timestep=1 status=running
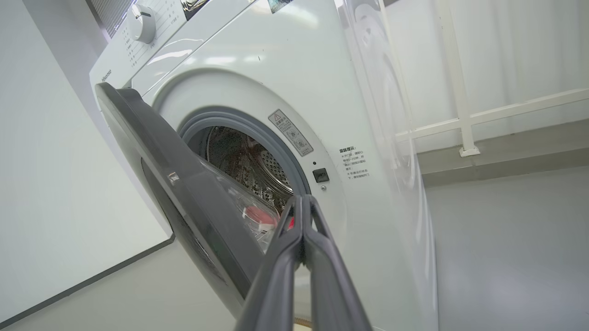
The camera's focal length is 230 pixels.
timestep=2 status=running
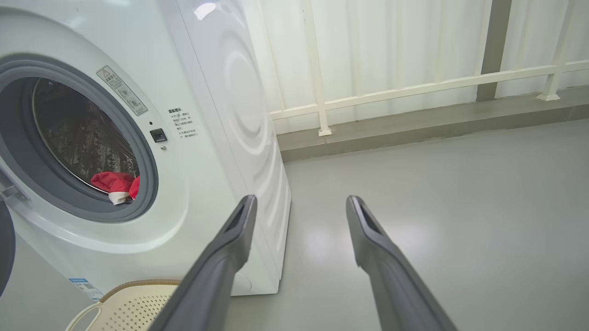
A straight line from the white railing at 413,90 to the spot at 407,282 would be 1.276 meters long.
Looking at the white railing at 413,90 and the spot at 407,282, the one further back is the white railing at 413,90.
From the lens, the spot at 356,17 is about 1.047 meters away.
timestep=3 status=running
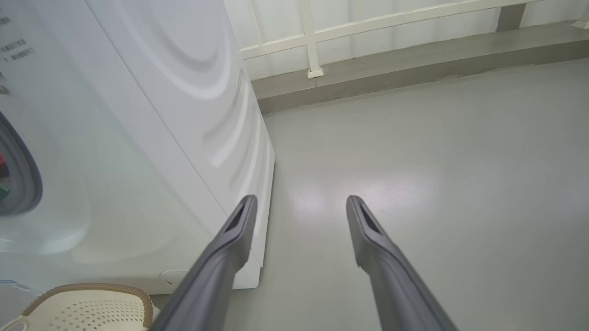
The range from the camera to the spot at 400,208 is 0.529 meters.
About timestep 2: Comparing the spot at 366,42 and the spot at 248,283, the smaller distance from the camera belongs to the spot at 248,283.
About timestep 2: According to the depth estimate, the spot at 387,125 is 1.204 meters from the camera.
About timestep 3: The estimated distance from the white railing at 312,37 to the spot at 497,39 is 0.769 meters.
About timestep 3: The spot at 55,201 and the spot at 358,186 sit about 0.583 meters from each other.
